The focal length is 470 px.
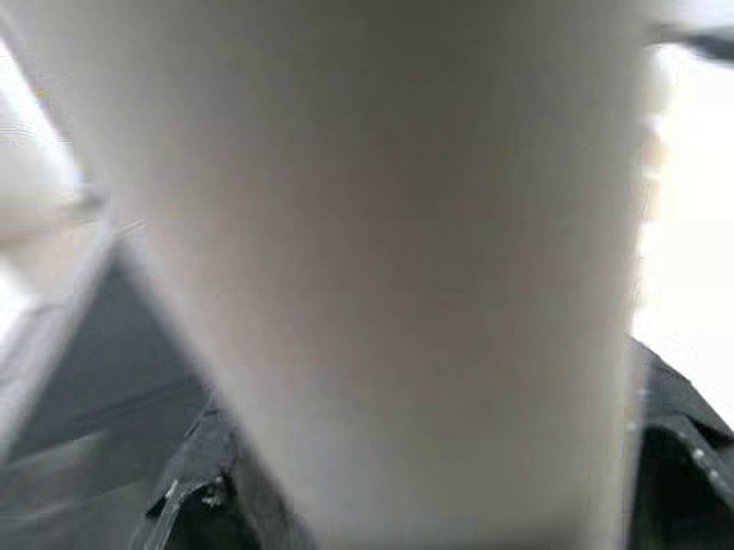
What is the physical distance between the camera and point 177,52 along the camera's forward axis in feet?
0.128

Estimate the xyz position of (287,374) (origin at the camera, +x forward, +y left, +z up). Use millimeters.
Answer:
(53, 9, -12)

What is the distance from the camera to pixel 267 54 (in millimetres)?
39

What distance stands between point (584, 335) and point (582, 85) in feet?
0.089

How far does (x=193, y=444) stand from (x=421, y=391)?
0.119ft

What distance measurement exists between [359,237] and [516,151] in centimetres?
1.7

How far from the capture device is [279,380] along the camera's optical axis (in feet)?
0.178

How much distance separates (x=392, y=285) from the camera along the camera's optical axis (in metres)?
0.046

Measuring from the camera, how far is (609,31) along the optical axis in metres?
0.041

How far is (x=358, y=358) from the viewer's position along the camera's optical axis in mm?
50

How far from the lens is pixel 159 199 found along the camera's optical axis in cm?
4.7

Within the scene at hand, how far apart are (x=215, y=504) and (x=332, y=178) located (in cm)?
4.6

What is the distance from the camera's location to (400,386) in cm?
5.2

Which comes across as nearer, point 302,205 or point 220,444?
point 302,205

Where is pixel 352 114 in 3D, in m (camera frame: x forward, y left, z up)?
(0.040, 0.001, 0.013)

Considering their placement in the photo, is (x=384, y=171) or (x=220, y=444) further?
(x=220, y=444)

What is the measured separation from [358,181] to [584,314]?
0.098 ft

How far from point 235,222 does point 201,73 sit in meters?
0.014

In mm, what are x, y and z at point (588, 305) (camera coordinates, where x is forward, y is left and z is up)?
(52, -25, -4)

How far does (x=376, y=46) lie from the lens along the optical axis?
3.8cm
